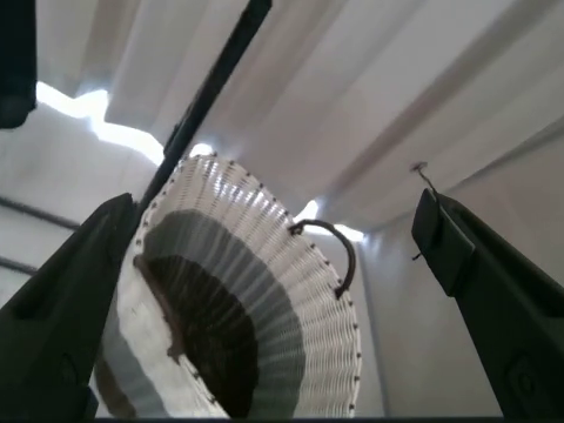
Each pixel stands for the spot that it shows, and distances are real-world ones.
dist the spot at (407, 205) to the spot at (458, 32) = 64 centimeters
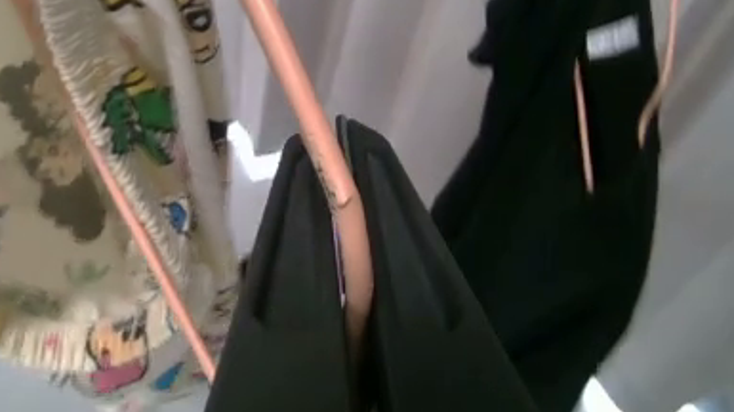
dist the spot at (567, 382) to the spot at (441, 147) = 88 centimeters
